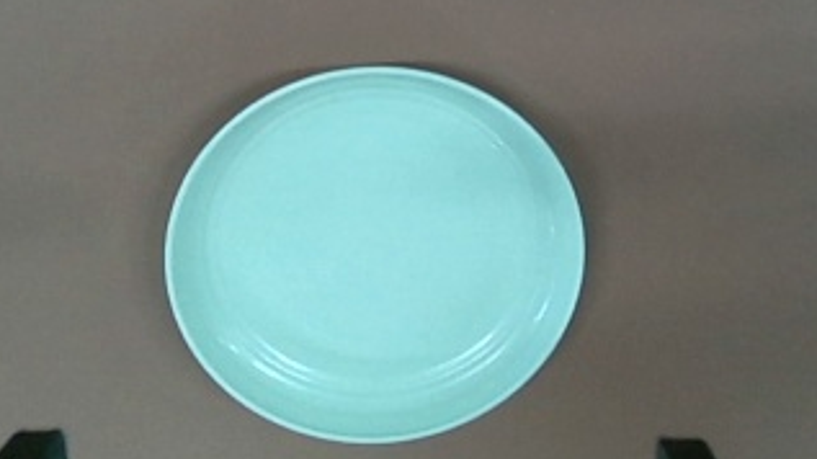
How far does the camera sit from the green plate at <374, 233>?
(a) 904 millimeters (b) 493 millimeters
(b) 493 millimeters
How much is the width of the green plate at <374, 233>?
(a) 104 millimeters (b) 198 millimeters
(b) 198 millimeters
